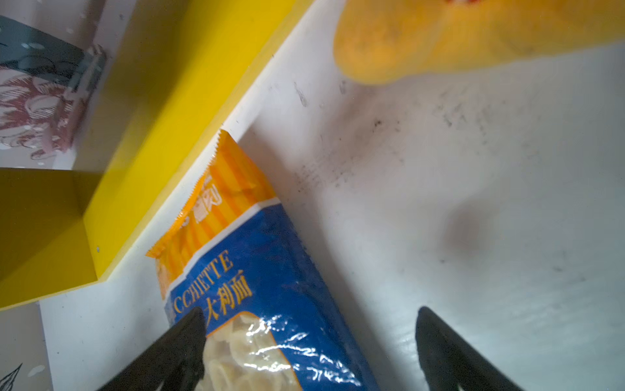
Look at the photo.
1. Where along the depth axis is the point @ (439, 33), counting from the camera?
About 2.9 inches
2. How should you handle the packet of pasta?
Grip it gently so that the wrapper doesn't tear and the pasta inside isn't crushed.
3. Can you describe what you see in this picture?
A blue and orange pasta packet lies on a pale, scuffed surface beside a yellow box-like structure, with a blurry yellow object at the top and two dark gripper fingers at the bottom.
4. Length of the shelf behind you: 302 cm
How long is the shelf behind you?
The shelf behind me is 302 cm long.
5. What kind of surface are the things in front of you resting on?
A scuffed, whitish flat surface
